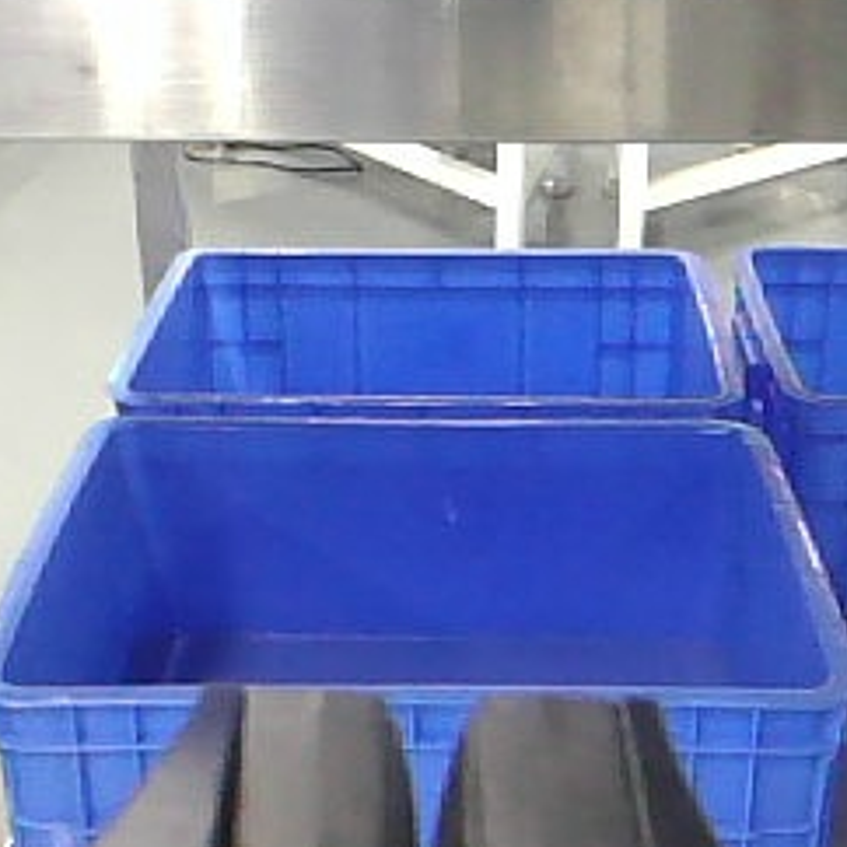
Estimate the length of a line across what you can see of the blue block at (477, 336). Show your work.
Actual span ≈ 42.0 cm
Endpoints: (138, 336), (726, 336)
Apparent span = 726 − 138 = 588 px
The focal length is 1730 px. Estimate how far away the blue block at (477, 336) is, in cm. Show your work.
Distance from the camera = focal length × actual span / apparent span = 1730 × 42.0 / 588 = 123.6 cm
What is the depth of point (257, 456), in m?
1.068
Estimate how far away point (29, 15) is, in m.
0.599
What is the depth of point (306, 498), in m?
1.077
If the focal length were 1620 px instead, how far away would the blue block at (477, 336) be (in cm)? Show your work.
Distance from the camera = focal length × actual span / apparent span = 1620 × 42.0 / 588 = 115.7 cm
